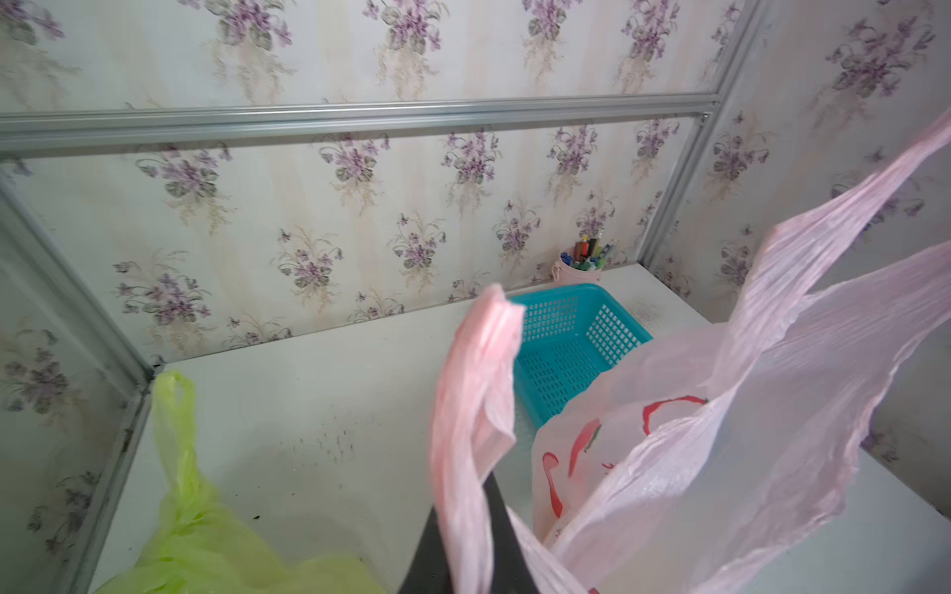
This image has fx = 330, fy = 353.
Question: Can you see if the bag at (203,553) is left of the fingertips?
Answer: yes

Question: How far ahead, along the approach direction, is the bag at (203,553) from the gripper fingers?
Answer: Approx. 0.090 m.

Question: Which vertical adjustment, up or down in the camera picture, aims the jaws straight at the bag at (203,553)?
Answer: Move the hand down.

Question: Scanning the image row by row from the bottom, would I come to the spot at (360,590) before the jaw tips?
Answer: Yes.

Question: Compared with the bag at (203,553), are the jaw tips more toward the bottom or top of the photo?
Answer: The jaw tips are closer to the top edge than the bag at (203,553).

